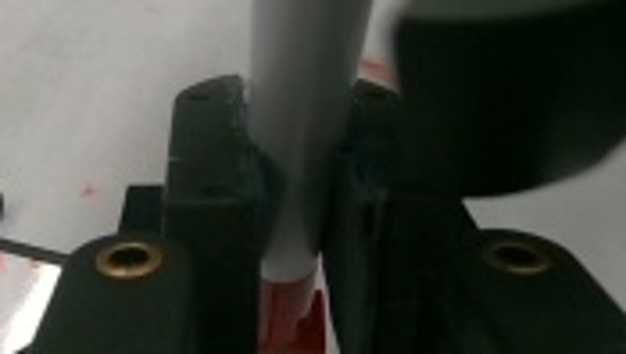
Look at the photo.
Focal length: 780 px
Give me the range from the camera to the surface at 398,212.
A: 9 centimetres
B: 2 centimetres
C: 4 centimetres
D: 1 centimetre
A
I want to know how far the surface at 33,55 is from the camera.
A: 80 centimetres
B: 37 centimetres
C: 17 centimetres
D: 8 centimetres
B
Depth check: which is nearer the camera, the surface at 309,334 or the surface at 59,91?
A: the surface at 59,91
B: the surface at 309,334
B
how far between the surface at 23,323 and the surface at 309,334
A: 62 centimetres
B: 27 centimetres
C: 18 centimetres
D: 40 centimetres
C
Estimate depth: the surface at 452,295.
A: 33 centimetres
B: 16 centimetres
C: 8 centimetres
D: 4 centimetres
C
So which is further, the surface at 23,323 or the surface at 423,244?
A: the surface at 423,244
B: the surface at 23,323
B
